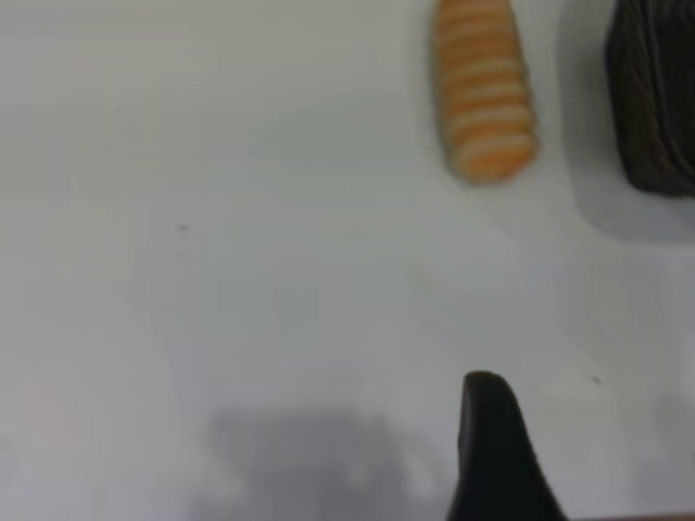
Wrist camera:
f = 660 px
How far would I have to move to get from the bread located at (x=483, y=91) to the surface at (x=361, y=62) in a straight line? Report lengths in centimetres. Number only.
10.0
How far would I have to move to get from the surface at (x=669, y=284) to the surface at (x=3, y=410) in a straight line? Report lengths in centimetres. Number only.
45.4
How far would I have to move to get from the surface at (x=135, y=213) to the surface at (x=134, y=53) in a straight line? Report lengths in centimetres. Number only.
12.4
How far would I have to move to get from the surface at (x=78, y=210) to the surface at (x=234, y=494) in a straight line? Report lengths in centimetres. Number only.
22.2
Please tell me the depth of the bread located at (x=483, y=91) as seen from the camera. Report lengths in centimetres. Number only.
45.6
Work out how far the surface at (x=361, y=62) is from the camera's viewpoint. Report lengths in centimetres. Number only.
50.1
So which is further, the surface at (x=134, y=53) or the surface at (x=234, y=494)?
surface at (x=134, y=53)
